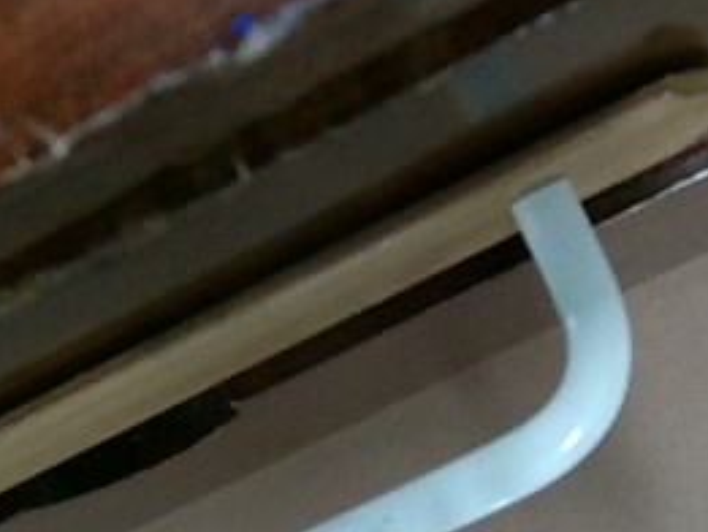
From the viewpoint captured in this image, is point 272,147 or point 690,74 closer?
point 272,147

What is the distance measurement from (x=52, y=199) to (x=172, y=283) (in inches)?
1.12

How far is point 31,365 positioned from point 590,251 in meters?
0.061

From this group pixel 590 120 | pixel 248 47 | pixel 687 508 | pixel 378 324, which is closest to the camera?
pixel 248 47

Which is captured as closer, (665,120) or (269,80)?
(269,80)

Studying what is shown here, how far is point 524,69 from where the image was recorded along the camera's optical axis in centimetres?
9.3

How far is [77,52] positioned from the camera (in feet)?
0.243

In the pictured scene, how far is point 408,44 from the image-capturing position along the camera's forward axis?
0.080 metres

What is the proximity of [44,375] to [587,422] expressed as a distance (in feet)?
0.197

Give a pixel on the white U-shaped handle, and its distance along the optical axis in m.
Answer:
[394, 525], 0.117 m

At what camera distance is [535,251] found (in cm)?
11.7

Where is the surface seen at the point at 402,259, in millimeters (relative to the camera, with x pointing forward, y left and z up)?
(124, -6, 1)

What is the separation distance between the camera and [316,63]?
0.077m

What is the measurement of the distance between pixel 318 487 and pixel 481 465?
0.551 ft

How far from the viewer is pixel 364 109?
3.44 inches

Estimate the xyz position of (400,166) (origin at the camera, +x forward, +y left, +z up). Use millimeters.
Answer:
(103, -5, 9)

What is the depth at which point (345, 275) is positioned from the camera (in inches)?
4.79

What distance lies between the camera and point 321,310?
130 mm
